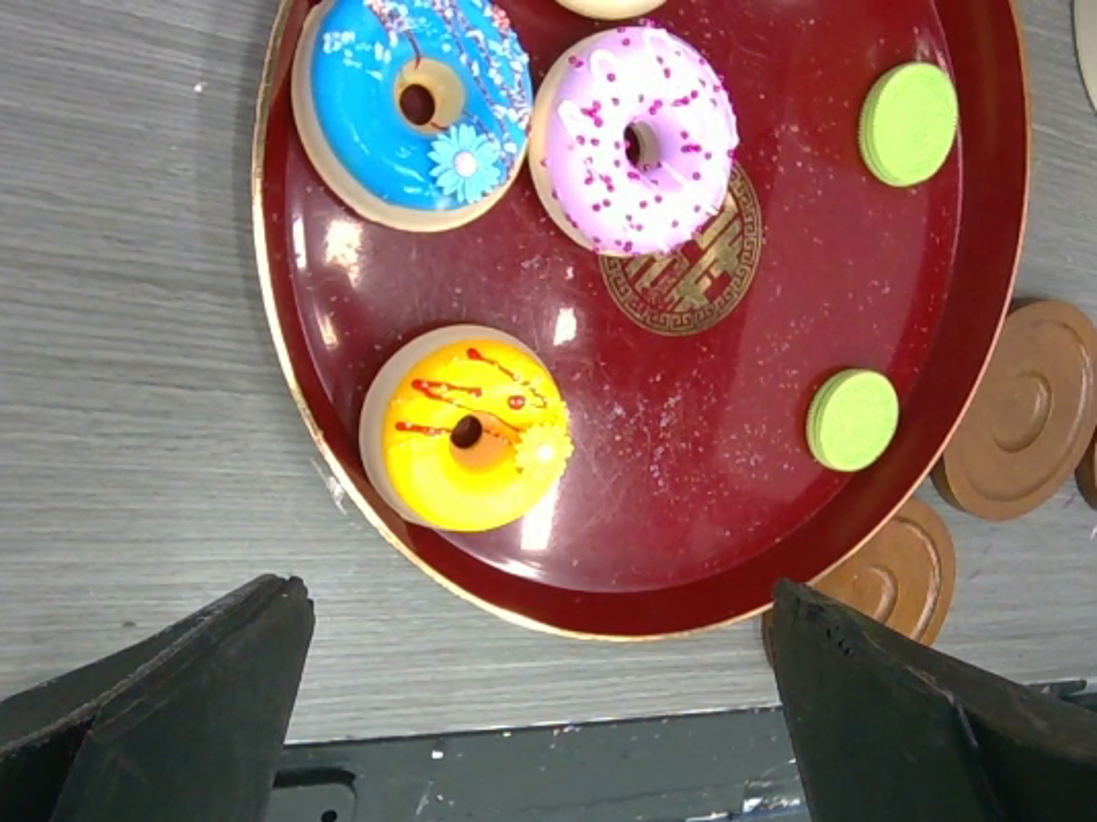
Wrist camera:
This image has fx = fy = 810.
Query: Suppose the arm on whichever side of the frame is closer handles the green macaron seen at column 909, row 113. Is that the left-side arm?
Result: no
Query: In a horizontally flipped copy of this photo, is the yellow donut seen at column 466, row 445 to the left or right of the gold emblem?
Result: right
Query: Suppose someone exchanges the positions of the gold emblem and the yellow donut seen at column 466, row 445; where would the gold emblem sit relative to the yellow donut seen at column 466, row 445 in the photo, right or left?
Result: left
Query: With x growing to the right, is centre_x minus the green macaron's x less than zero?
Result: yes
